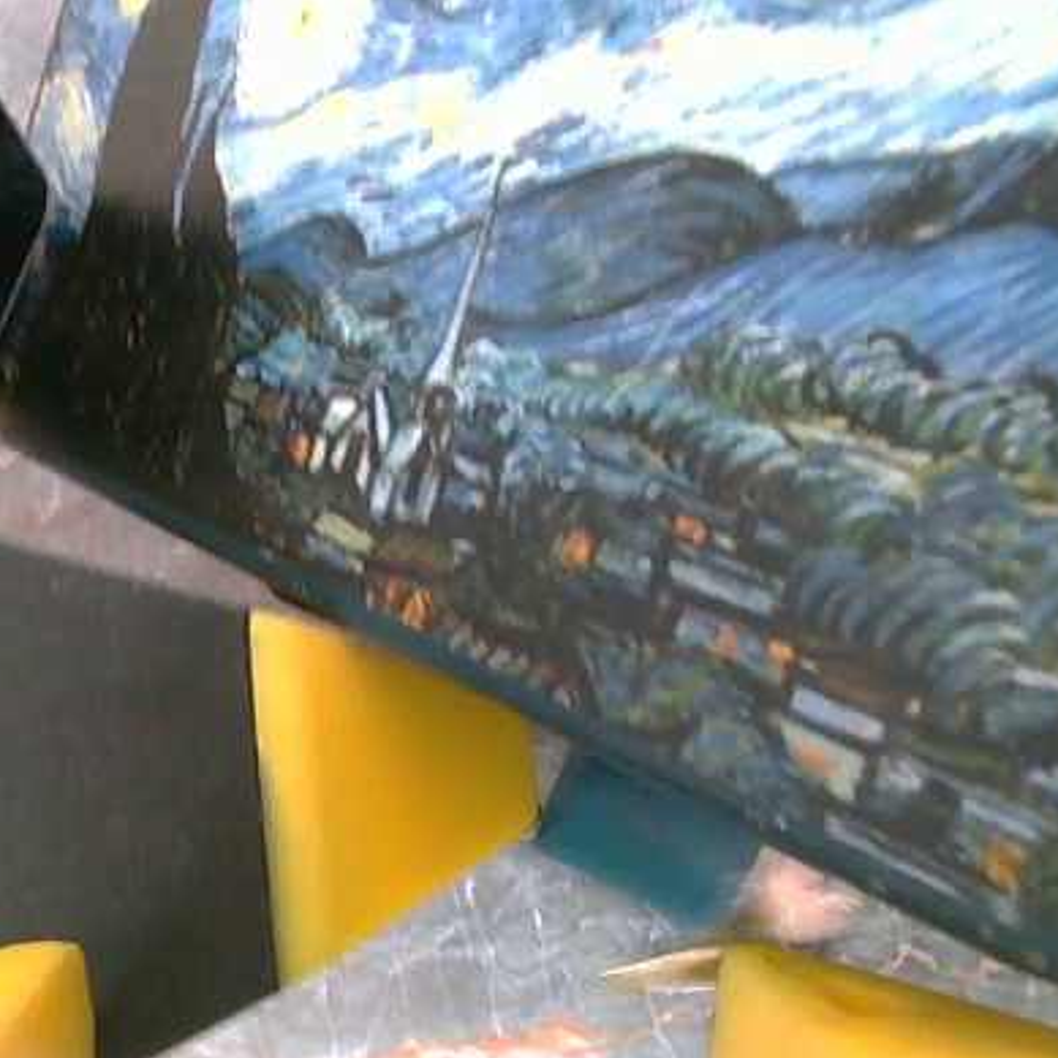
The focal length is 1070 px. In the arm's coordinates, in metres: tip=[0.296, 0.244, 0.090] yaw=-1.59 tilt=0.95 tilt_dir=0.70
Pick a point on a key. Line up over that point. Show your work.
Key: at (675, 966)
Where the gripper would land: (761, 929)
Offset right in the picture ≈ -0.014 m
Offset up in the picture ≈ -0.006 m
Picture right, in the arm's axes = (cos(yaw), sin(yaw)) = (cos(-1.59), sin(-1.59)) = (-0.019, -1.000)
Picture up, in the arm's axes = (-sin(yaw), cos(yaw)) = (1.000, -0.019)
Move = offset right × picture right + offset up × picture up = -0.014 × (-0.019, -1.000) + (-0.006) × (1.000, -0.019) = (-0.006, 0.014) m
Target = tip + move = (0.296, 0.244) + (-0.006, 0.014) = (0.290, 0.258) m
Length of the move = √((-0.006)² + 0.014²) = 0.015 m
Already lined up (within 0.02 m)? 0.015 < 0.02, so yes
